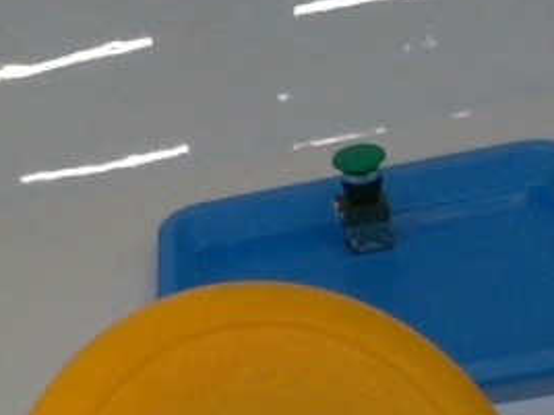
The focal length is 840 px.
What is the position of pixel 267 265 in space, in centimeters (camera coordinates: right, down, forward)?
(-0.9, 4.6, 65.4)

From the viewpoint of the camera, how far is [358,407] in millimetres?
69

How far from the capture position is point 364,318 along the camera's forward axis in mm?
73

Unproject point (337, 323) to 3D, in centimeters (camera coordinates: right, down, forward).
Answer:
(0.5, 1.0, 7.2)

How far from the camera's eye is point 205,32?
85.0cm

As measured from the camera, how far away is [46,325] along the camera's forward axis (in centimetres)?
63.9

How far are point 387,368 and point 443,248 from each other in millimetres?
580

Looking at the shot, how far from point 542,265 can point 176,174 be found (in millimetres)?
380

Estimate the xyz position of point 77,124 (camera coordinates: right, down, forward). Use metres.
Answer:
(-0.209, -0.086, 0.851)

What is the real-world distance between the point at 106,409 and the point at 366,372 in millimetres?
22

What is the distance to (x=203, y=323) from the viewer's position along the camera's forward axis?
0.071 meters

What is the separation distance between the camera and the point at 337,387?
0.069 meters

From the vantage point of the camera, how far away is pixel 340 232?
67.8 cm

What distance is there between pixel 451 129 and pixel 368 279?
0.264m

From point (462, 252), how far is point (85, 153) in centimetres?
41.0

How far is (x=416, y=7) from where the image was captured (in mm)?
858

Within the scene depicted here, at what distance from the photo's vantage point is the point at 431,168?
69.4 centimetres

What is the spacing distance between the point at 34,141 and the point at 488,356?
1.724ft
